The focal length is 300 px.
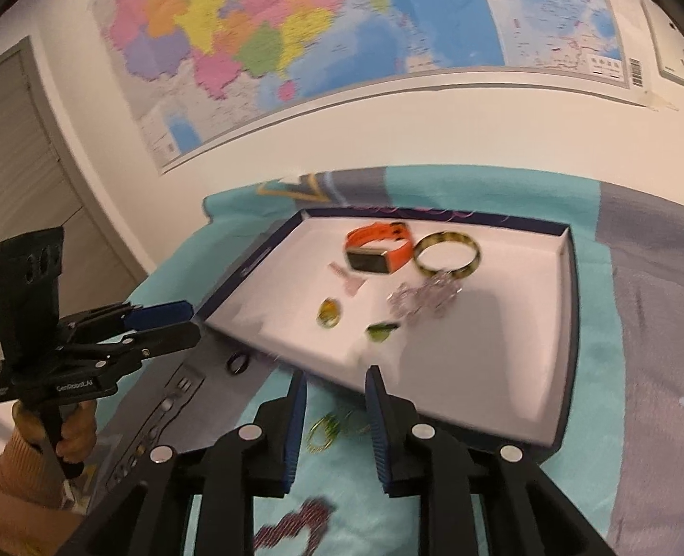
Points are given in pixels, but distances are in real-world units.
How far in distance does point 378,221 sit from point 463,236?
3.61 inches

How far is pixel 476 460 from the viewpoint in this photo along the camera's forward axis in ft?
0.21

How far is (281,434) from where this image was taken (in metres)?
0.08

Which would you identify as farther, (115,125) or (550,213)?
(115,125)

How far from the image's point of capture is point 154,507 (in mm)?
39

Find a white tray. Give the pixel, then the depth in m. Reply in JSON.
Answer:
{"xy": [572, 309], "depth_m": 0.148}

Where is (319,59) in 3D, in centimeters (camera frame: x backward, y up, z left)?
(-28.9, 27.2, 2.5)

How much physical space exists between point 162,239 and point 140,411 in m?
0.93

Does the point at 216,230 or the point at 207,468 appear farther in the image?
the point at 216,230

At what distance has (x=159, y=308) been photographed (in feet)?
0.67

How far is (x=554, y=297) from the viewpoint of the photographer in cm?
18.2

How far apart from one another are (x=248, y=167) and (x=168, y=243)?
687 mm

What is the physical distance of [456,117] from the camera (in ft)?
0.88

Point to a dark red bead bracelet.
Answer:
[290,544]

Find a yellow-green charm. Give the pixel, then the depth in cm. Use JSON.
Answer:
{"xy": [329, 313], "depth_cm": 23.4}

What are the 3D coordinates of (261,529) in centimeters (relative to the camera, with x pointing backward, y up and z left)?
(-12.2, -14.8, 4.7)

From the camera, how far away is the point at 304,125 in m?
0.37

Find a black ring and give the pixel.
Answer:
[238,362]

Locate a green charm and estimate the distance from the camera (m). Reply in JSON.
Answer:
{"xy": [380, 331], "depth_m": 0.205}

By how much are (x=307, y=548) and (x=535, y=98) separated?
0.40 m

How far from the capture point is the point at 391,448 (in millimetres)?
71

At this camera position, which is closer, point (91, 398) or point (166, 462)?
point (166, 462)
